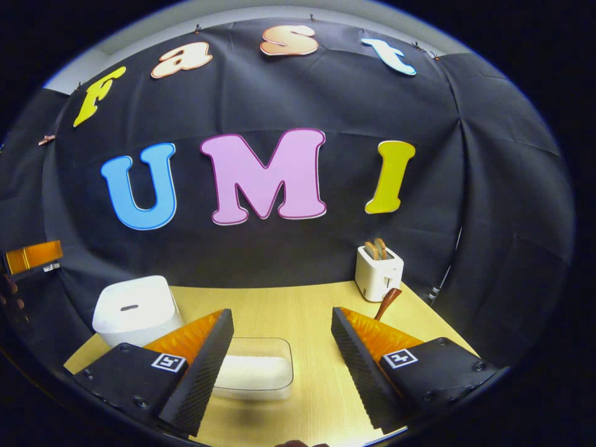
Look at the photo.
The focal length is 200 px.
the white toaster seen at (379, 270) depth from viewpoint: 57.9 cm.
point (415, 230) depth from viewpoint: 71.3 cm.
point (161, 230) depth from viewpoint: 54.8 cm.
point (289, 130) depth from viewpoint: 50.4 cm.
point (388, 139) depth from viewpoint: 56.5 cm.
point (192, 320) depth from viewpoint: 50.9 cm.
